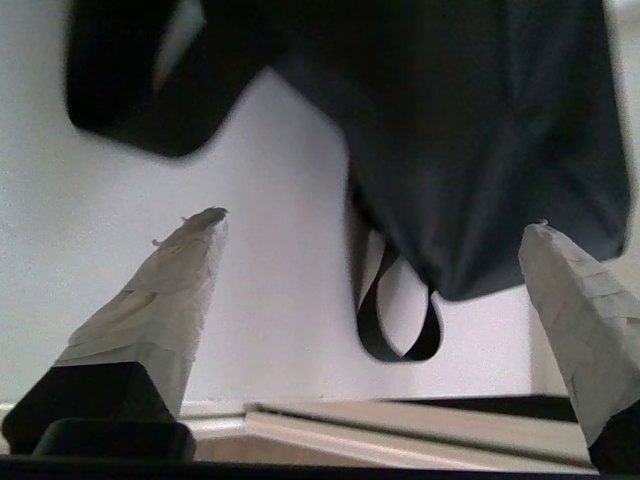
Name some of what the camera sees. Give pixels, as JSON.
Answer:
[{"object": "bag", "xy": [476, 147]}]

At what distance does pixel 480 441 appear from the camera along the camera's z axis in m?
0.482

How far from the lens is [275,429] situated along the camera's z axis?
26.28 inches

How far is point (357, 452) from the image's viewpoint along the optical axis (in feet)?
1.839

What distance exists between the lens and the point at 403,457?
1.722 ft

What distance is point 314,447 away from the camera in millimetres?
608

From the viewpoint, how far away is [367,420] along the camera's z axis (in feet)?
1.936
